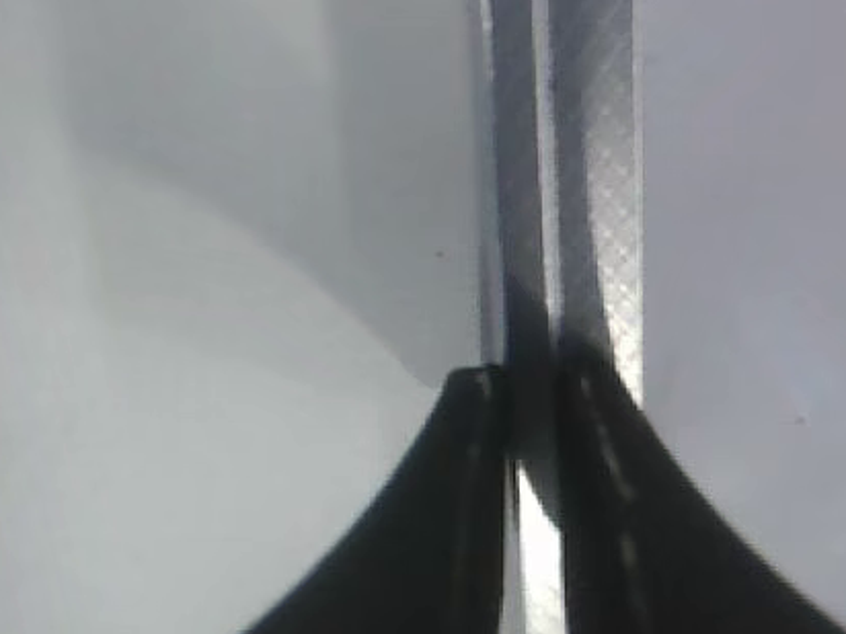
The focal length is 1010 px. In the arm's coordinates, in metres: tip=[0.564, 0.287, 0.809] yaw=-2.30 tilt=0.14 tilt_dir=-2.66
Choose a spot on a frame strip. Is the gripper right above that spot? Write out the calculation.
Frame strip: pixel (567, 29)
Spot straight below the gripper: (517, 368)
Error right in the picture: about 0.007 m
Error up in the picture: about 0.044 m
Picture right, in the arm's axes = (cos(yaw), sin(yaw)) = (cos(-2.30), sin(-2.30)) = (-0.666, -0.746)
Picture up, in the arm's axes = (-sin(yaw), cos(yaw)) = (0.746, -0.666)
Move = error right * picture right + error up * picture up = 0.007 * (-0.666, -0.746) + 0.044 * (0.746, -0.666) = (0.028, -0.035) m
New position = tip + move = (0.564, 0.287) + (0.028, -0.035) = (0.592, 0.252) m
Distance to move = sqrt(0.028^2 + (-0.035)^2) = 0.045 m
Lined up (within 0.02 m)? 0.045 >= 0.02, so no
